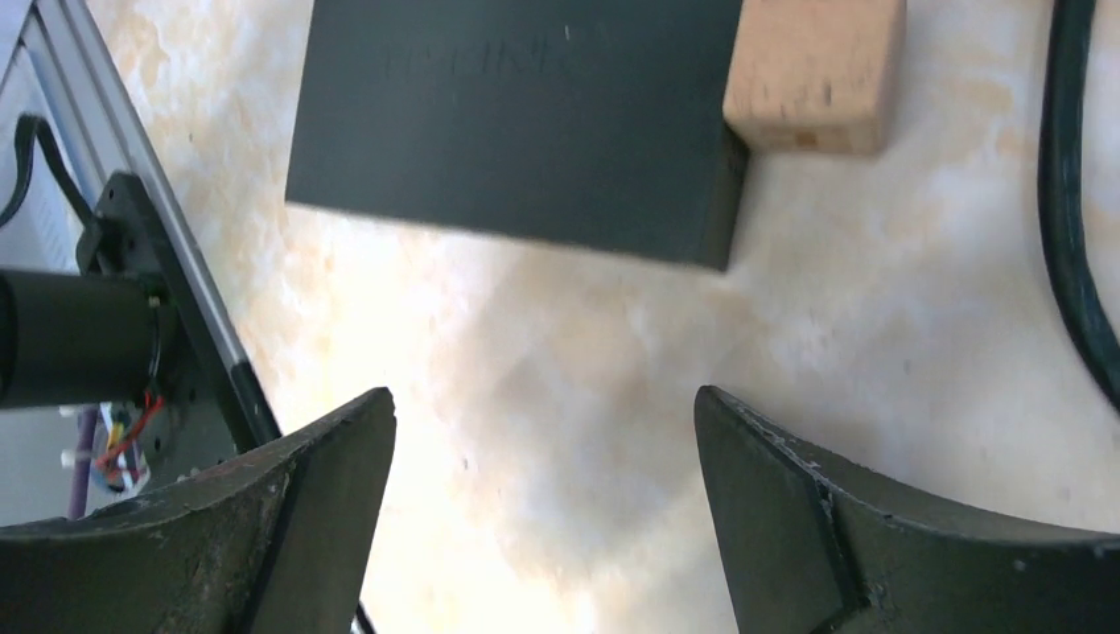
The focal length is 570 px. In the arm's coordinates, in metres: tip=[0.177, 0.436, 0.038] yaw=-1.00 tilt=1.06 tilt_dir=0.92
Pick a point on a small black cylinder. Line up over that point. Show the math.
Small black cylinder: at (79, 322)
Going straight down, the gripper lands at: (588, 396)
Error right in the image ≈ -0.228 m
Error up in the image ≈ 0.026 m
Image right, in the arm's axes = (cos(yaw), sin(yaw)) = (cos(-1.00), sin(-1.00)) = (0.540, -0.841)
Image up, in the arm's axes = (-sin(yaw), cos(yaw)) = (0.841, 0.540)
Move = error right · image right + error up · image up = -0.228 · (0.540, -0.841) + 0.026 · (0.841, 0.540) = (-0.101, 0.206) m
Target = tip + move = (0.177, 0.436) + (-0.101, 0.206) = (0.076, 0.642) m
Length of the move = √((-0.101)² + 0.206²) = 0.229 m
Lined up before moving (within 0.02 m)? 0.229 ≥ 0.02, so no
